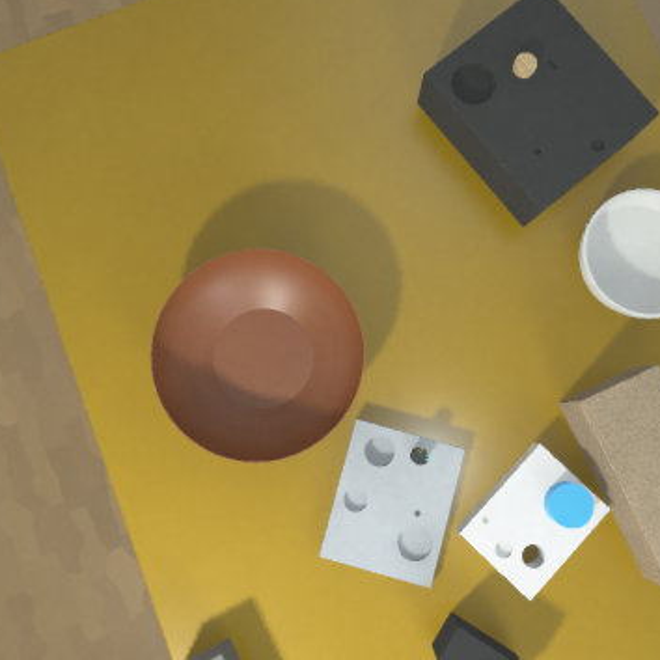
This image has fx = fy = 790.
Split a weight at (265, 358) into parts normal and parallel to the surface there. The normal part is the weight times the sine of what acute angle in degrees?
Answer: ~90 degrees.
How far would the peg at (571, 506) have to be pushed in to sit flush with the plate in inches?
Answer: ~1 inch.
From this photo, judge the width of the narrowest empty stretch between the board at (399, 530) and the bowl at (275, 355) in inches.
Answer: ~1 inch.
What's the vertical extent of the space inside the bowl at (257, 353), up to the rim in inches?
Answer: ~2 inches.
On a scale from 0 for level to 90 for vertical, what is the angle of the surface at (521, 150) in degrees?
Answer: ~0 degrees.
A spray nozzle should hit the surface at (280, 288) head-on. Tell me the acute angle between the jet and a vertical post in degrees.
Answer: ~36 degrees.
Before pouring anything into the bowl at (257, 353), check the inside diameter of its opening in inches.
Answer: ~8 inches.
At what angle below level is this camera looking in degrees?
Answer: ~84 degrees.
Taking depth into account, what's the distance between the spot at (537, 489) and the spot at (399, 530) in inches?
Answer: ~6 inches.
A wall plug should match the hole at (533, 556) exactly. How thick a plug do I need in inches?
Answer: ~1 inch.
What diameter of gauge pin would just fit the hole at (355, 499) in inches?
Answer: ~1 inch.
